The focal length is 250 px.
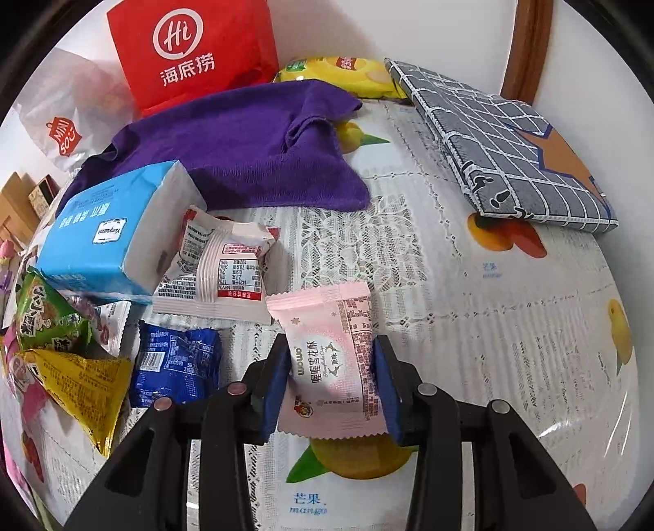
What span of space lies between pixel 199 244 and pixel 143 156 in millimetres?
257

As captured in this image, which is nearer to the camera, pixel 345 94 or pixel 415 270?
pixel 415 270

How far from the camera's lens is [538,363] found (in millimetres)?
110

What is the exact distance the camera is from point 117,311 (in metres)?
0.123

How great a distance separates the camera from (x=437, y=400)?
0.222 ft

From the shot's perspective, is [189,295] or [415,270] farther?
[415,270]

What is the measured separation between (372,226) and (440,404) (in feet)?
0.403

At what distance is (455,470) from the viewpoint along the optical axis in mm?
41

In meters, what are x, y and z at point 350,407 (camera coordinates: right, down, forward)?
(0.008, 0.057, 0.101)

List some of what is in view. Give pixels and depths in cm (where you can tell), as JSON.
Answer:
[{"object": "white packet", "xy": [220, 273], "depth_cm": 12.2}, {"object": "blue tissue pack", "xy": [106, 233]}, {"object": "red bag", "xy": [191, 53]}, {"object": "purple towel", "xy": [245, 143], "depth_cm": 22.0}, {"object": "pale pink packet", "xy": [331, 367], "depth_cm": 10.8}, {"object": "folded checked cloth", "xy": [510, 143], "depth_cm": 20.6}]

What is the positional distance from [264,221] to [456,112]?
0.233m

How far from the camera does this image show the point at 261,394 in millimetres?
72

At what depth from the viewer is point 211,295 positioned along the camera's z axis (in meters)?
0.121

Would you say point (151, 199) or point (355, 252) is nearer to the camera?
point (151, 199)

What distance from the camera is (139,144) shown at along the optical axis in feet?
0.872

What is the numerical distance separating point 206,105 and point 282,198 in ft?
0.820

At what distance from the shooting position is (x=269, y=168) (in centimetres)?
15.1

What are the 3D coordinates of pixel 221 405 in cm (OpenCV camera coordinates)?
(-3.3, 3.9, 6.4)
